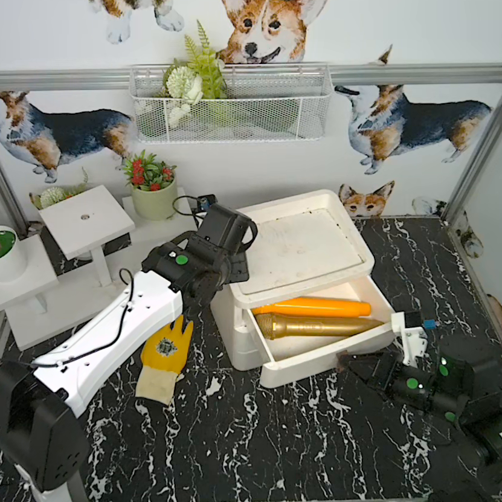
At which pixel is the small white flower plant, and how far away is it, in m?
(50, 196), 1.069 m
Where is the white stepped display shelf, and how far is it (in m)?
(32, 303), 1.005 m
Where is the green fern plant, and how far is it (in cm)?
(201, 75), 82.5 cm
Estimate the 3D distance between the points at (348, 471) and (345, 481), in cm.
2.0
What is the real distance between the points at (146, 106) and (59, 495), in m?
0.689
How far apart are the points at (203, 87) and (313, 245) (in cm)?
35.7
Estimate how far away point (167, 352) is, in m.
0.965
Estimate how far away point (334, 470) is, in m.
0.833
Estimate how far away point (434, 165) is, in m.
1.145
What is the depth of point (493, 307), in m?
1.112
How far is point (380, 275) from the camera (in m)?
1.134
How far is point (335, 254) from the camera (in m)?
0.848
